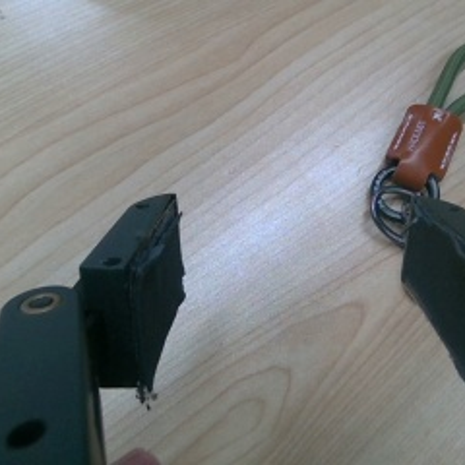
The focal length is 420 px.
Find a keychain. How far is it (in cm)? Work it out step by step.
Position in the image: (425, 140)
Opposite edges: (406, 115), (454, 147)
Span in the image = √((454 − 406)² + (147 − 115)²) = 58 px
Real span ≈ 2.5 cm
Depth = focal length × real span ÷ span in the image = 420 × 2.5 ÷ 58 = 18.1 cm
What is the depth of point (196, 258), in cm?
16.2
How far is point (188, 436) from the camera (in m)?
0.139
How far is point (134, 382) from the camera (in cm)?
8.1
